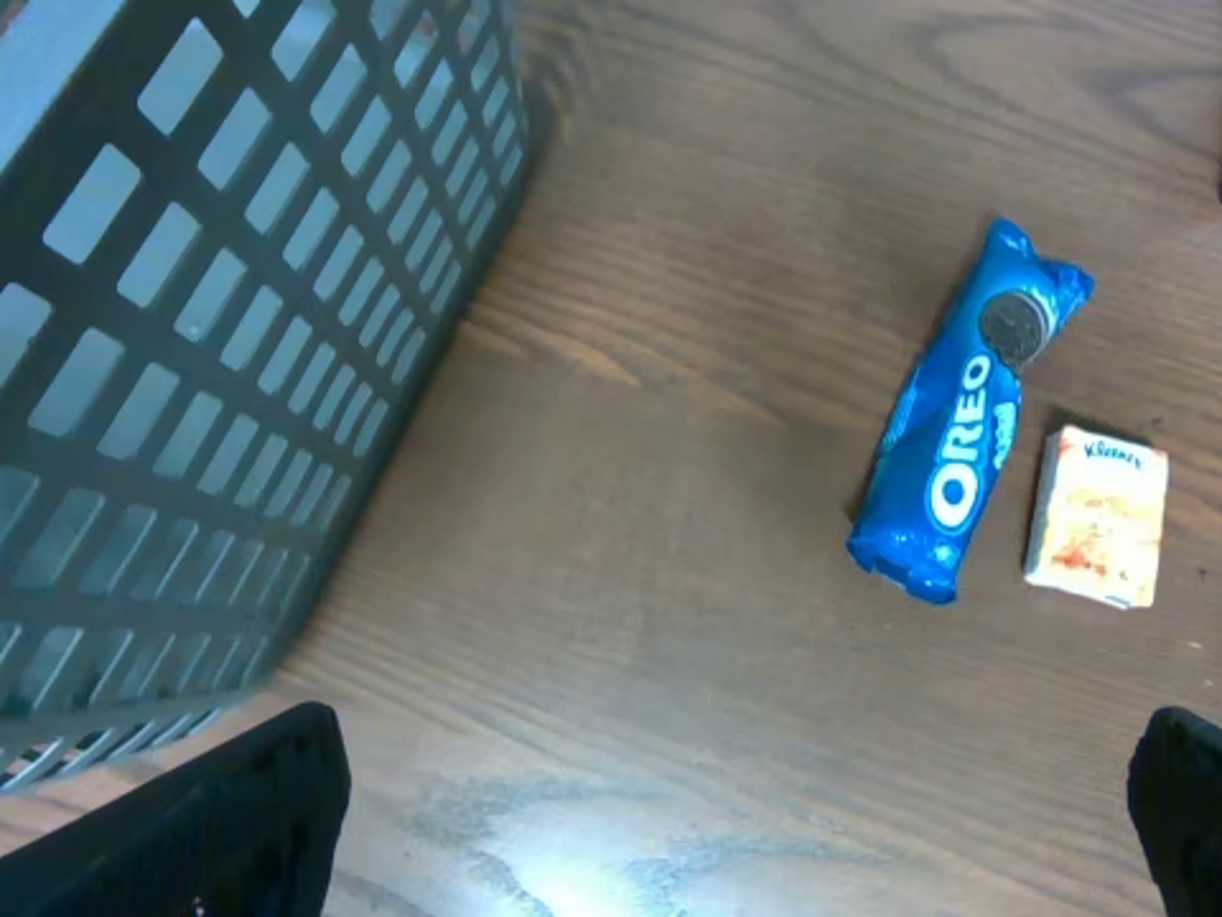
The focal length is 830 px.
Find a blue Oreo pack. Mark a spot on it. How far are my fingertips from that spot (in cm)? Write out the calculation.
Where the fingertips would meet: pixel (726, 753), depth ≈ 9.5 cm
Blue Oreo pack: pixel (950, 431), depth ≈ 38.6 cm
Forward = object depth − fingertip depth = 38.6 − 9.5 = 29.1 cm
Right of the fingertips ≈ 10.2 cm
Down from the fingertips ≈ -4.7 cm
Total distance = √(forward² + right² + down²) = √(29.1² + 10.2² + (-4.7)²) = 31.2 cm
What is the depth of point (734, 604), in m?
0.394
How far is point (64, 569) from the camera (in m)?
0.214
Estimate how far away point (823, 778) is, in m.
0.373
